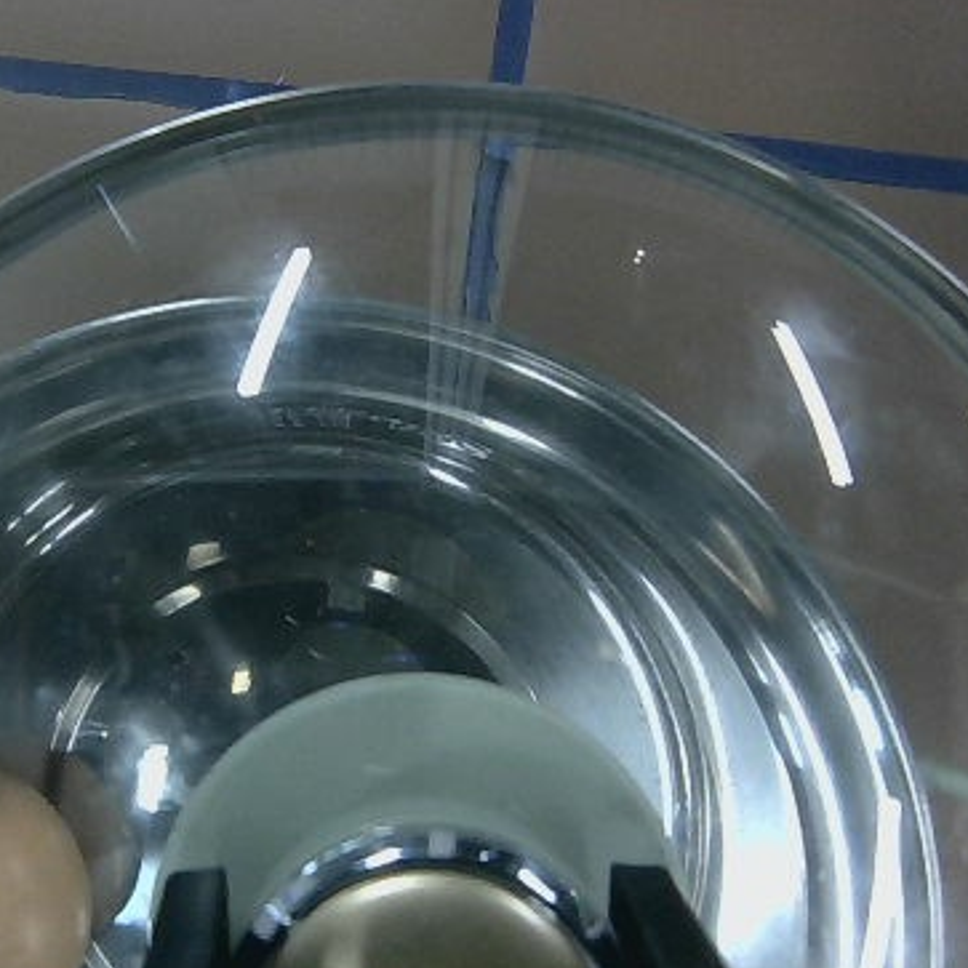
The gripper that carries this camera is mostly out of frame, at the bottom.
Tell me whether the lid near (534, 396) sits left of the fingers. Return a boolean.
false
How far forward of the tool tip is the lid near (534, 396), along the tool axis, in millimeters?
70 millimeters
